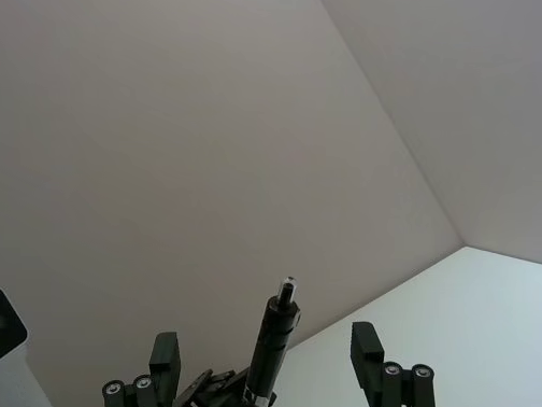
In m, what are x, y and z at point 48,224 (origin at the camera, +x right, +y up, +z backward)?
(-0.377, -0.036, -0.700)

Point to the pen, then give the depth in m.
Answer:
(273,334), 0.147 m

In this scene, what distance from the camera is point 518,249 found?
1.971 feet

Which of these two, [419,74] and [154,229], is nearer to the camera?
[419,74]

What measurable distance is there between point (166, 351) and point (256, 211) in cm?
59.7

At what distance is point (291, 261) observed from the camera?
2.450ft

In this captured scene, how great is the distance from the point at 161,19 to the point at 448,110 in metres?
0.492

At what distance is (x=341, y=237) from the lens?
0.757 m

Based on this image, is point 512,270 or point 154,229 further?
point 154,229

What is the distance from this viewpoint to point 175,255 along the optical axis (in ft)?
2.375

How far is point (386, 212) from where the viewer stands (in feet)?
2.514

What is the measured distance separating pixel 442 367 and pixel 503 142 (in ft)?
0.872

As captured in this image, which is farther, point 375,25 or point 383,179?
point 383,179

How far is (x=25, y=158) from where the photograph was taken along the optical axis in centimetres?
69.8

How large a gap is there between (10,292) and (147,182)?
0.972 feet

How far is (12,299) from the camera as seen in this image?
68.9 cm

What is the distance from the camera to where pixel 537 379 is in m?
0.382

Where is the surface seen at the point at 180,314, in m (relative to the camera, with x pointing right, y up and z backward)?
(-0.158, -0.193, -0.724)
